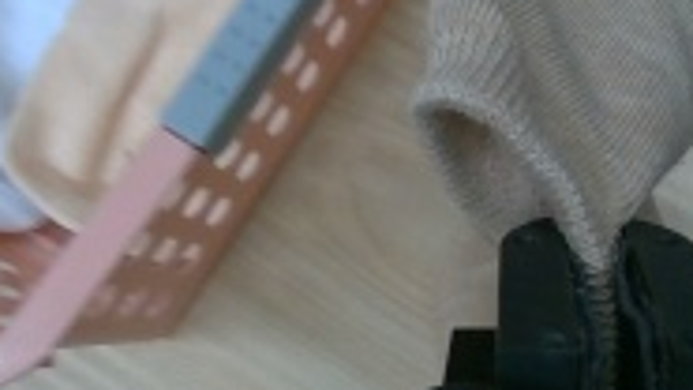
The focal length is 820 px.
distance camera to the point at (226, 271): 0.257 meters.
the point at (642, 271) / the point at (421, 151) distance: 0.164 meters.
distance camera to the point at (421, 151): 0.248 meters.
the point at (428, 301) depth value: 0.240 meters.
